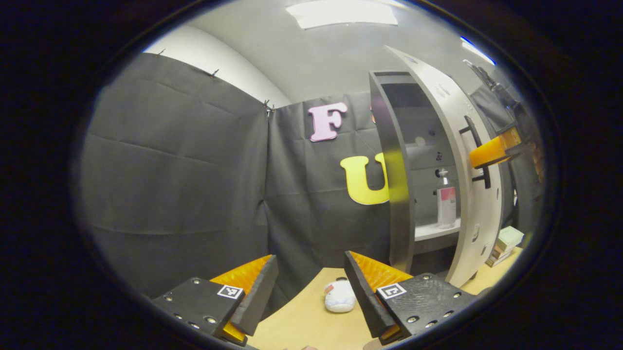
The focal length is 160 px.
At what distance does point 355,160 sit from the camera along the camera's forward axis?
3.100ft

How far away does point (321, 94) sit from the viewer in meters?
2.906

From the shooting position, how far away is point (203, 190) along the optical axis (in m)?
0.677

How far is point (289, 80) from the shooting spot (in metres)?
2.504

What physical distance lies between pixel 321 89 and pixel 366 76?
3.223 ft

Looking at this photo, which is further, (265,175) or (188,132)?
(265,175)

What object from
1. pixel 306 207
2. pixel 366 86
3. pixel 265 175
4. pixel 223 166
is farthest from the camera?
pixel 366 86

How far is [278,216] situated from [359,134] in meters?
0.847

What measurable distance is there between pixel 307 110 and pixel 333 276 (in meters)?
1.391

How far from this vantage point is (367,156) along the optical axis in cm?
92.9

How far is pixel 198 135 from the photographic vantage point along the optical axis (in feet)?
2.265

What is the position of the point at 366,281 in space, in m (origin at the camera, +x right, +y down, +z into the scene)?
(0.041, 0.085, 0.082)

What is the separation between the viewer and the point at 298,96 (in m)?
3.004

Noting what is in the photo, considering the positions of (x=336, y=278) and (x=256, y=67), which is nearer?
(x=336, y=278)

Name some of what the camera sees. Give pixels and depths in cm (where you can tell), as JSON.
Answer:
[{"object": "desk", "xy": [311, 321]}, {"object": "bottle", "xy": [446, 201]}, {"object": "cabinet", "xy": [394, 170], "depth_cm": 49.1}, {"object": "door", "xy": [476, 206]}]

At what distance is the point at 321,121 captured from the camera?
1124 mm

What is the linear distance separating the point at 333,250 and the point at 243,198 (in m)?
0.685

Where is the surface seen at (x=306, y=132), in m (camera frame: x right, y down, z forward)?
(-0.025, -0.382, 1.140)
